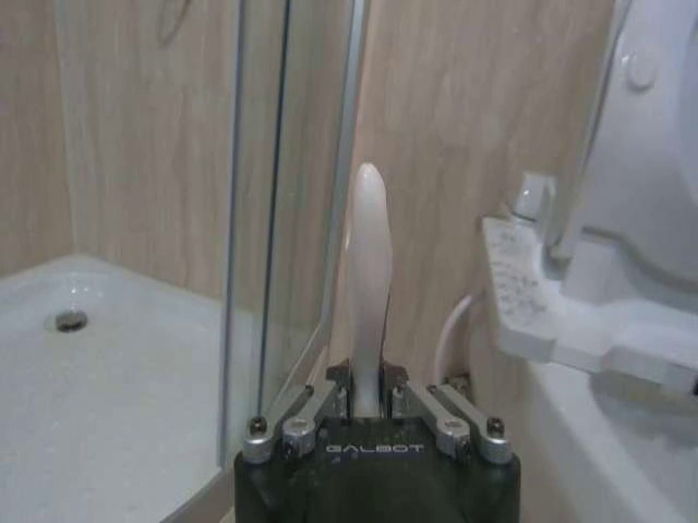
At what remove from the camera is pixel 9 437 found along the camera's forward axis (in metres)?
0.635

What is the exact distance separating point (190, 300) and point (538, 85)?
3.287ft

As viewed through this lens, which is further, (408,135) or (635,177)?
(408,135)

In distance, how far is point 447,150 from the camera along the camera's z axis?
0.822 meters

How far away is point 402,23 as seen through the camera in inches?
31.65

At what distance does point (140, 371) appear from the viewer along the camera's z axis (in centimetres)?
84.7

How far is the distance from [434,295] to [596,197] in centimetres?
44.9

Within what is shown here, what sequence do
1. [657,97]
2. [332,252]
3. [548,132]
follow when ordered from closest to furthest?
1. [657,97]
2. [548,132]
3. [332,252]

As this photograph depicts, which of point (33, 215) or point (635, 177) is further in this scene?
point (33, 215)

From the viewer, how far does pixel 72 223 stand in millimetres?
1077

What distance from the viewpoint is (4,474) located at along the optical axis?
1.896 ft

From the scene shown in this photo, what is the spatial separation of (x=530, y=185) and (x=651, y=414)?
35.2 centimetres

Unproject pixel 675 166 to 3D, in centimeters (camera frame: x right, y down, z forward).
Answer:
(41.9, -9.7, 45.7)

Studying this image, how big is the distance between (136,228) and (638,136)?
118.1 centimetres

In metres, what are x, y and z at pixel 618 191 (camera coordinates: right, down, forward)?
(0.367, -0.077, 0.486)

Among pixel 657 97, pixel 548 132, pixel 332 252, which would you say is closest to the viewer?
pixel 657 97

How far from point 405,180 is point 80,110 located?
943 mm

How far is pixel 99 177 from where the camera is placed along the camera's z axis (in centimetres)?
103.7

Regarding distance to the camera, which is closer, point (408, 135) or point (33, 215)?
point (408, 135)

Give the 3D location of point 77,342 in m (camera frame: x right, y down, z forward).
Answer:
(-0.695, 0.147, 0.882)

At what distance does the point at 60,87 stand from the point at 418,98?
3.340ft

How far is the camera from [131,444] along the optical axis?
68.8cm

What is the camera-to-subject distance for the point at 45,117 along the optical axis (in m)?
0.999
